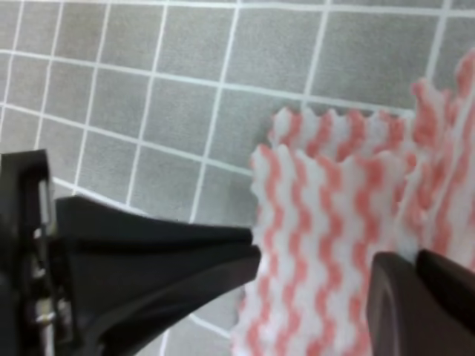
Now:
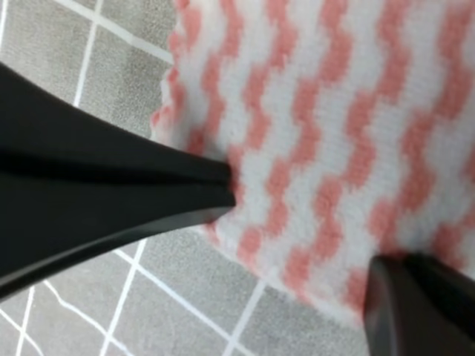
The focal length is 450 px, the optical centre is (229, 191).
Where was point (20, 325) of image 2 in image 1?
out of view
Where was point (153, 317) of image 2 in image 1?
out of view
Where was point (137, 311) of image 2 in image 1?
out of view
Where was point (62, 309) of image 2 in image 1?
out of view
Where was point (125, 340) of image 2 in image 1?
out of view
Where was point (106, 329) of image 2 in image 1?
out of view
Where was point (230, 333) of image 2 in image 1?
out of view
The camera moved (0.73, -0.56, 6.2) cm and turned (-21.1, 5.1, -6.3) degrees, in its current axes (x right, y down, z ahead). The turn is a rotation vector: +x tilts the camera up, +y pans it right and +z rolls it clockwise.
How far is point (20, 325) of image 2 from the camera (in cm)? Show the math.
In image 1: out of view, so can't triangulate
Depth ≈ 22.6 cm
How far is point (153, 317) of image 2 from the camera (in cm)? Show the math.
In image 1: out of view, so can't triangulate
Depth ≈ 17.8 cm
